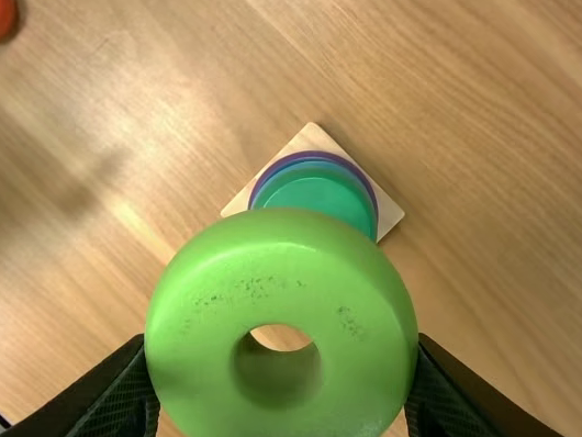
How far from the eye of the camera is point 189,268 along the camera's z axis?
7.8 cm

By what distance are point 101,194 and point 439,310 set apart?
0.25 metres

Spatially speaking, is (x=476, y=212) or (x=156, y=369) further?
(x=476, y=212)

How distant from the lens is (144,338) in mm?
89

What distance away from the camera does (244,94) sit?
0.920 feet

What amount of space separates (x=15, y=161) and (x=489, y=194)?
32.6 cm

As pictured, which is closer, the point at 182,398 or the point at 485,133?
the point at 182,398

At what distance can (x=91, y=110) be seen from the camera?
28.5 centimetres

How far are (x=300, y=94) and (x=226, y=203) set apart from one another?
0.289ft

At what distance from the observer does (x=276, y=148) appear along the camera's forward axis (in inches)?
11.21

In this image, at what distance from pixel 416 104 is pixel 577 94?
0.335 ft

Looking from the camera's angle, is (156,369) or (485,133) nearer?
(156,369)

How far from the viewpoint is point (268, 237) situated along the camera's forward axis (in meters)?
0.08

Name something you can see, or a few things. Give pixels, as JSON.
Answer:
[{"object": "light green ring", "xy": [193, 355]}]

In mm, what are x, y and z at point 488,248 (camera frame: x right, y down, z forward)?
(132, 20, 289)

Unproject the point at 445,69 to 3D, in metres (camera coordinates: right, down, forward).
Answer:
(0.100, -0.097, 0.274)

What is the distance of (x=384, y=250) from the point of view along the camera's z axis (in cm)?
29.2

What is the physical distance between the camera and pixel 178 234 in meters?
0.29
